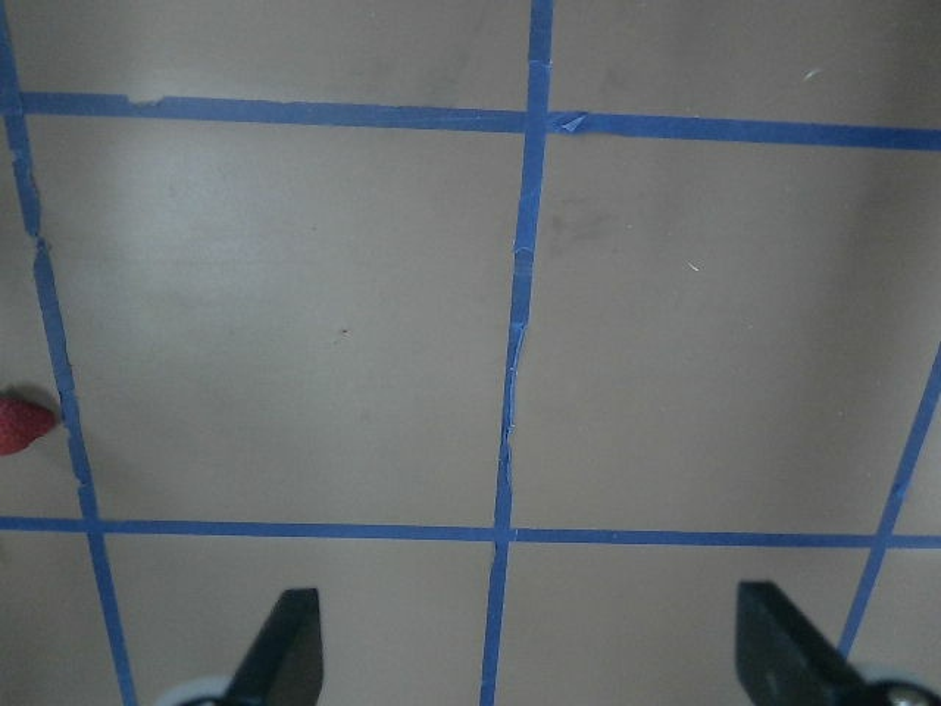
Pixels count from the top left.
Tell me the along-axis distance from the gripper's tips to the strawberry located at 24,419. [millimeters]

Approx. 192 mm.

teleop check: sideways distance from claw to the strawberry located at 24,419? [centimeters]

Left by 24.7 cm.

